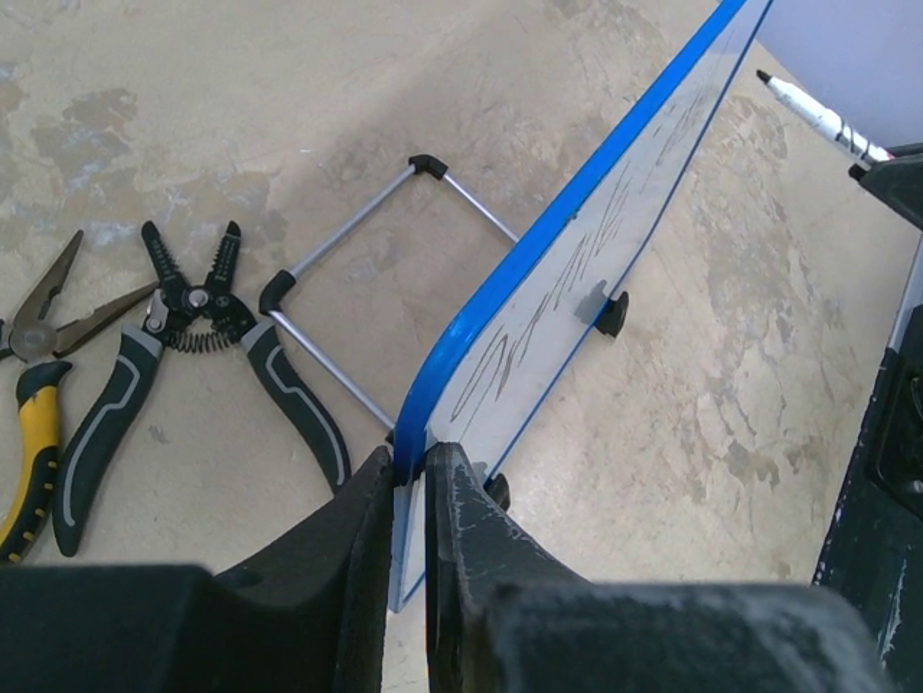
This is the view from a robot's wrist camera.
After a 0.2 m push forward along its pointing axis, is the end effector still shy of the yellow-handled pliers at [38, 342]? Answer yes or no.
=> no
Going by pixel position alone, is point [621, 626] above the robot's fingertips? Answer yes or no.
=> no
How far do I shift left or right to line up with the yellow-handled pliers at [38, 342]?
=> left 0.180 m
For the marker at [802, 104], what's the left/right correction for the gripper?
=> right 0.158 m
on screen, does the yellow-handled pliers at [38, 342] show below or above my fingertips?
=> above
